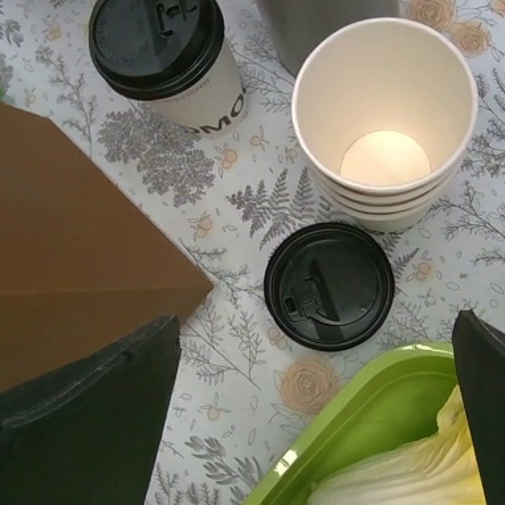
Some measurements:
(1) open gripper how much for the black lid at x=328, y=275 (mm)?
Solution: Roughly 91 millimetres
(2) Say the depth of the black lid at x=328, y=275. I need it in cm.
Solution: Roughly 38.4 centimetres
